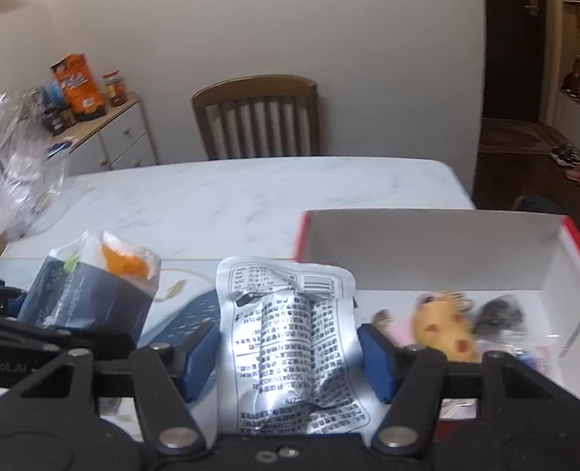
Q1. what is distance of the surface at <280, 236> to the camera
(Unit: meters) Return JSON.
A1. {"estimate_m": 0.52}

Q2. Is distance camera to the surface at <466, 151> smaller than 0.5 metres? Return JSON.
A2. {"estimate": false}

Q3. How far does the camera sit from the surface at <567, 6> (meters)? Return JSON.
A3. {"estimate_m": 1.78}

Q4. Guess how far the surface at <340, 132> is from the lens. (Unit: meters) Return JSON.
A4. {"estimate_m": 1.32}

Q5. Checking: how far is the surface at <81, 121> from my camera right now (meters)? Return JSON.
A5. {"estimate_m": 1.17}

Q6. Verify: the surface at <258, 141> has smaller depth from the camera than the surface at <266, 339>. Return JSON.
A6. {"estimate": false}

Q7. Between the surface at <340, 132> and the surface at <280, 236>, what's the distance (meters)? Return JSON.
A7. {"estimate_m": 0.91}

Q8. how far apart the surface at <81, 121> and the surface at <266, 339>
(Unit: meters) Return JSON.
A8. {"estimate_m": 1.37}

